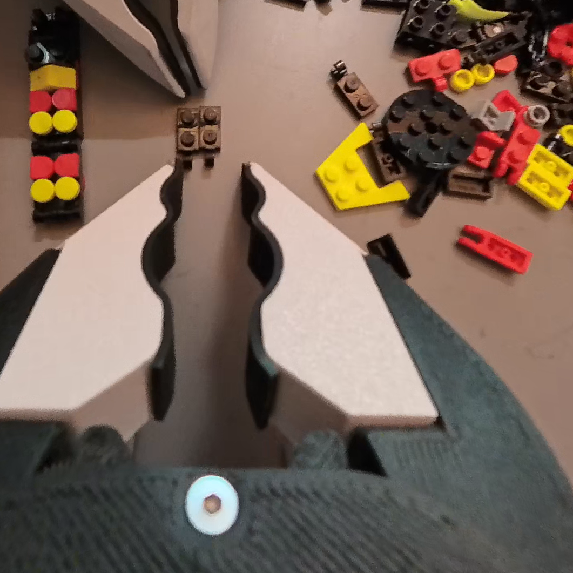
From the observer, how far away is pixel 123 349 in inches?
2.84

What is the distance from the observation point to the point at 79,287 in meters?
0.081

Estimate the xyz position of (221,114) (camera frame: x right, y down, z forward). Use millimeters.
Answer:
(-24, -63, 147)

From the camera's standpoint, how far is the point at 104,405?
6.6cm

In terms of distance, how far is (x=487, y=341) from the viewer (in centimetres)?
16.5

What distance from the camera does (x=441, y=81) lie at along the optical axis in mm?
157

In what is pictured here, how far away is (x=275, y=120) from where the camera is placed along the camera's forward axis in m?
0.153

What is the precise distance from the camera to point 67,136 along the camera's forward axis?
13.5 cm

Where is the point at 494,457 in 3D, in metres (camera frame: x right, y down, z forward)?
(0.027, 0.021, 0.069)

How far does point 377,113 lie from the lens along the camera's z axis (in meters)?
0.159

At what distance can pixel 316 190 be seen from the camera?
156 millimetres
